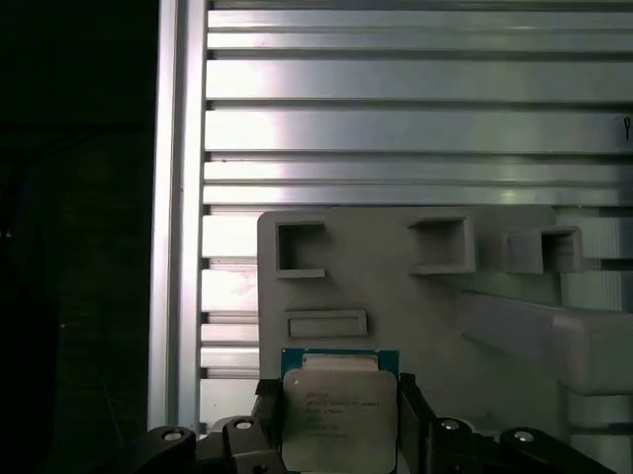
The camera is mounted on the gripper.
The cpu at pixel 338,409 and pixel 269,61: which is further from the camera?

pixel 269,61

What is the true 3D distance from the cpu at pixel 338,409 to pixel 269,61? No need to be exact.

around 26 cm

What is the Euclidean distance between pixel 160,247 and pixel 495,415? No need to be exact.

around 27 cm

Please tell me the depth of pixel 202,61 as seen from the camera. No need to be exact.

around 30 cm

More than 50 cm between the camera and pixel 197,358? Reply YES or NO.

NO

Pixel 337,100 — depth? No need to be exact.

around 30 cm

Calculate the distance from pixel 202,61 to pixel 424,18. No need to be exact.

around 17 cm

